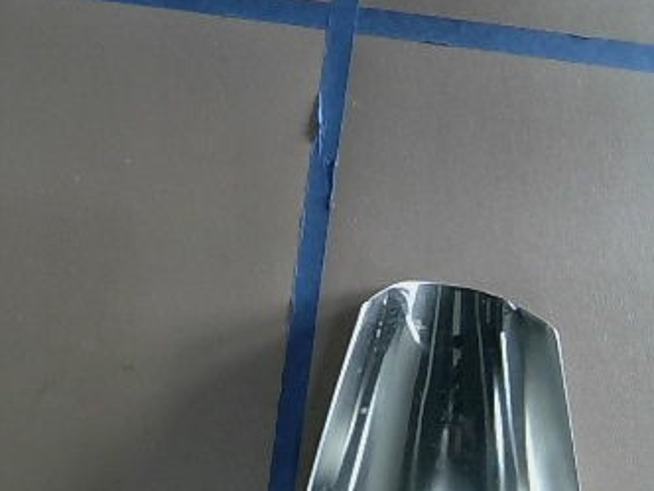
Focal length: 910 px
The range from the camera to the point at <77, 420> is 32.4 cm.
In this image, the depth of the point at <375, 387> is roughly 32.2 cm.
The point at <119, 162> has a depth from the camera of 33.2 cm.
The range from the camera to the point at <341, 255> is 33.9 cm.
